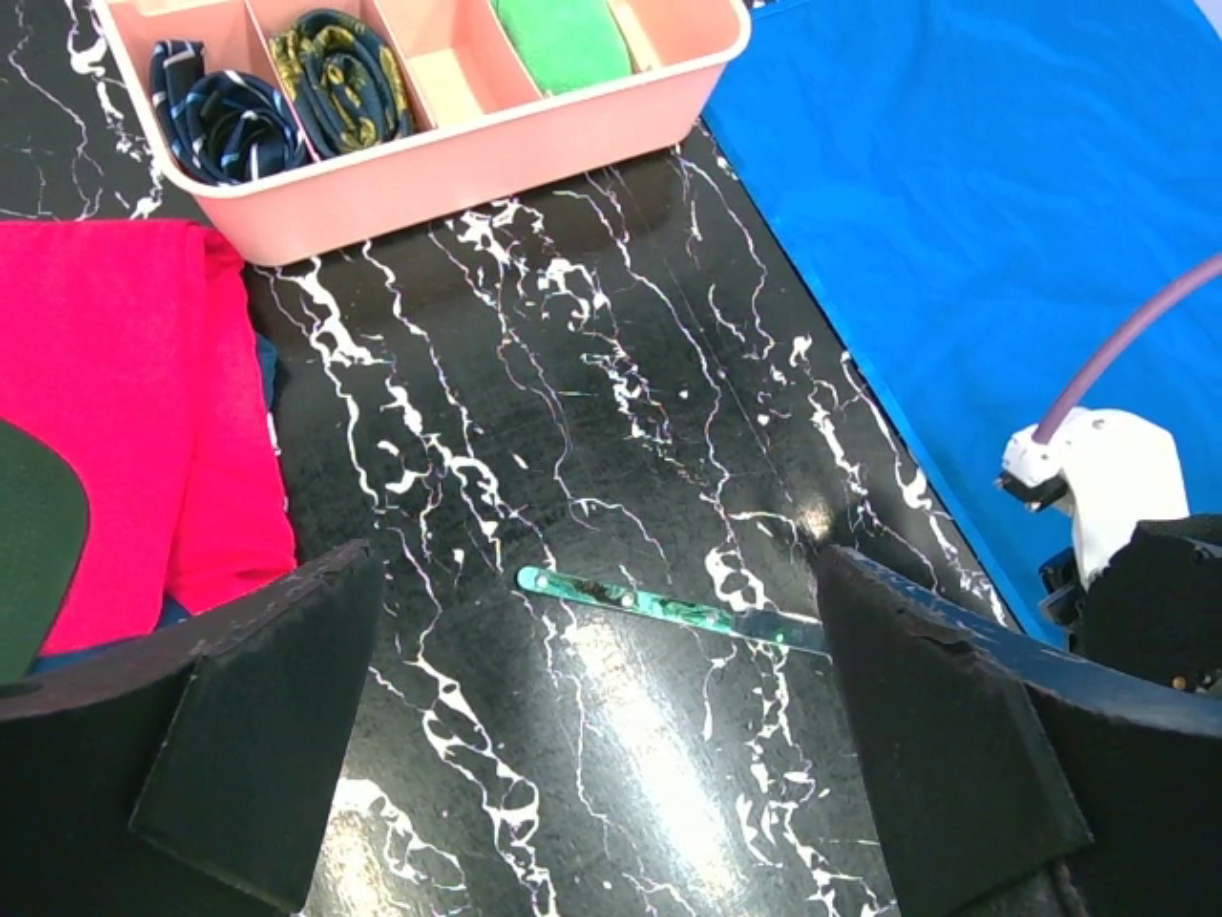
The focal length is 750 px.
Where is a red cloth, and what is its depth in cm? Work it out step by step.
Position in the image: (128, 363)
Edges: (99, 221), (168, 593)
Size in the image = √((168 - 99)² + (593 - 221)²) = 378 px
True size ≈ 18.4 cm
Distance from the camera = focal length · true size / size in the image = 750 · 18.4 / 378 = 36.5 cm
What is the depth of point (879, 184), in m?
0.491
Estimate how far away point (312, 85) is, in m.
0.372
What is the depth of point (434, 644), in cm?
36.9
